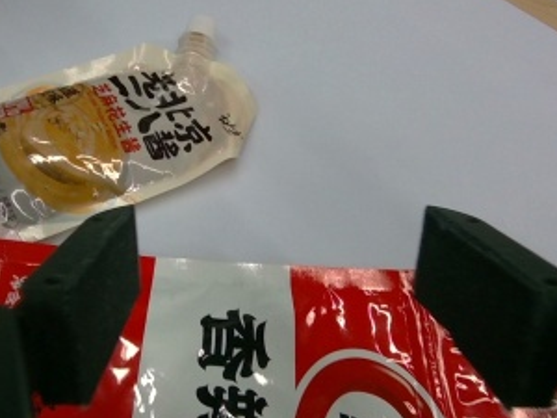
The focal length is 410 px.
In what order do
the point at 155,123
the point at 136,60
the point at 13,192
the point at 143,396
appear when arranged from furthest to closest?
the point at 136,60 > the point at 155,123 > the point at 13,192 > the point at 143,396

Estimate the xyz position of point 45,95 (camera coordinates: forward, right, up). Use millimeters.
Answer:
(185, -113, 55)

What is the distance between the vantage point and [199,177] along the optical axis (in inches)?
7.69

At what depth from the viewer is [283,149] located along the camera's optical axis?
0.213 m

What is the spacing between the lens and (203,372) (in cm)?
14.3

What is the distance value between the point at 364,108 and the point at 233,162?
0.288ft

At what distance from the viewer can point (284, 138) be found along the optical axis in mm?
217

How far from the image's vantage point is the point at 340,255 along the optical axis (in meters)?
0.188

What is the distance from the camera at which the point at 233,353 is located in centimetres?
15.0

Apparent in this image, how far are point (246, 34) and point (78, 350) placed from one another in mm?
234

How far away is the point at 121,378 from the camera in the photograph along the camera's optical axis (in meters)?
0.133

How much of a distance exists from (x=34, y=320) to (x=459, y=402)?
0.514ft

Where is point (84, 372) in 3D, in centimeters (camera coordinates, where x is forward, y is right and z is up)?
(6.7, -3.4, -2.8)

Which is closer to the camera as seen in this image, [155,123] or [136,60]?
[155,123]

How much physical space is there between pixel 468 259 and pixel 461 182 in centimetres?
15.0

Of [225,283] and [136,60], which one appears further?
[136,60]

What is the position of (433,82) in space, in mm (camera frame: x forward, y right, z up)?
(260, 96, 79)

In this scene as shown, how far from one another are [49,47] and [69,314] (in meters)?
0.220

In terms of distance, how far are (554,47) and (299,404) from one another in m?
0.303

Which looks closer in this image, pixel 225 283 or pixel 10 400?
pixel 10 400

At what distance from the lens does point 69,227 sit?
16.8cm

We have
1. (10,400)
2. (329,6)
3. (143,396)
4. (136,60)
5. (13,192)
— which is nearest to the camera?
(10,400)

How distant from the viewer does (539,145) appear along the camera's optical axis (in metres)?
0.246
